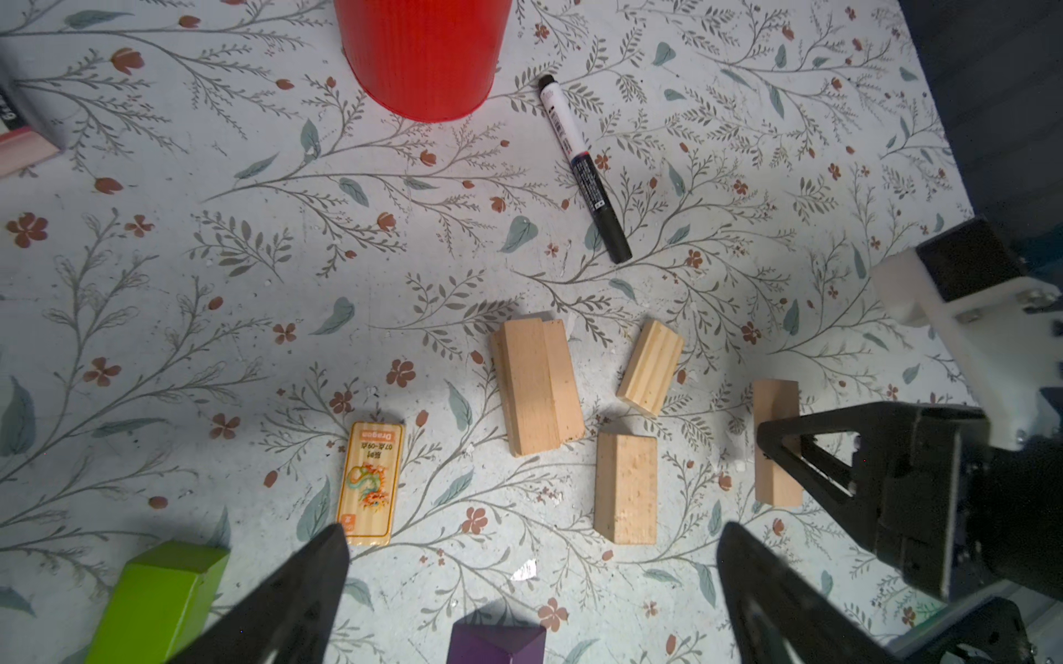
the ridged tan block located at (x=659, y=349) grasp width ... 3 cm.
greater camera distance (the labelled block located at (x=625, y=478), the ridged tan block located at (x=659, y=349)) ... The ridged tan block.
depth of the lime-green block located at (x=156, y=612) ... 16 cm.
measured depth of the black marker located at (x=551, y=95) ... 28 cm.
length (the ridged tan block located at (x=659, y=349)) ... 6 cm.
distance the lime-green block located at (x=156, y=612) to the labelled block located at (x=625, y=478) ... 23 cm.
